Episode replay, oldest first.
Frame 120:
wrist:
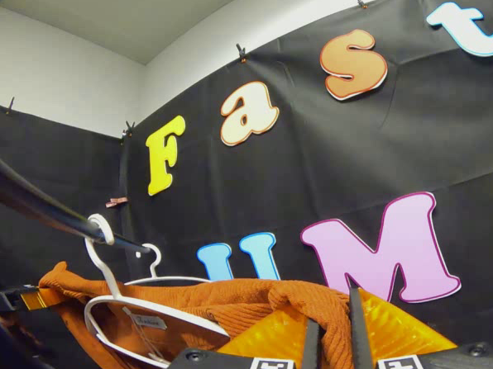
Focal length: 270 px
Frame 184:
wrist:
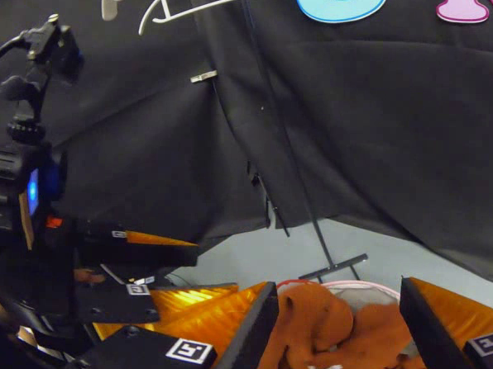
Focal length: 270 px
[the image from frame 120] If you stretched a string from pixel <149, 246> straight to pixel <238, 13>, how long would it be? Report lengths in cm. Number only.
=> 183.6
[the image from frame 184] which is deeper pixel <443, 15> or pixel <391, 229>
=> pixel <391, 229>
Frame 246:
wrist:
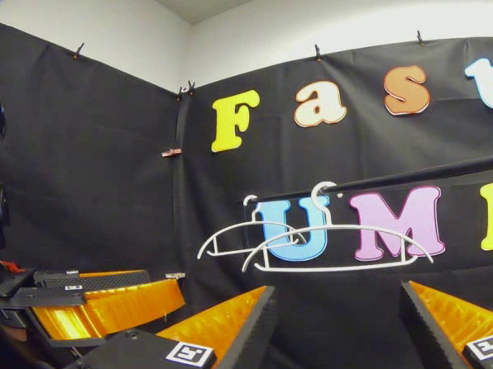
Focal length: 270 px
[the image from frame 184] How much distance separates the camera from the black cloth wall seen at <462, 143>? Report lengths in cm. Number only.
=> 46.0
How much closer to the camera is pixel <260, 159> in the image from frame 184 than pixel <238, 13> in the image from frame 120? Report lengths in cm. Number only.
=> 36.0
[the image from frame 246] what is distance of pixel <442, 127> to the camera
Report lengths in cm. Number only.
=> 77.3
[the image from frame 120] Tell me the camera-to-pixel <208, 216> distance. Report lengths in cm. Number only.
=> 86.8
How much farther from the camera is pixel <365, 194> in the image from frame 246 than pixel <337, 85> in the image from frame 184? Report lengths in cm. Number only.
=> 24.8
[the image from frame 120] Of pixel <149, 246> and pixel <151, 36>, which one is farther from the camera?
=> pixel <151, 36>
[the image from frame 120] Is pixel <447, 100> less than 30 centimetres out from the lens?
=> no
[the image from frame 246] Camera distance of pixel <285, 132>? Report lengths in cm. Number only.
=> 110.8
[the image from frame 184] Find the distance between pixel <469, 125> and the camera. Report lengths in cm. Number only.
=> 41.8
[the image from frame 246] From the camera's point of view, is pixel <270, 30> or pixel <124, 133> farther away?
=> pixel <270, 30>
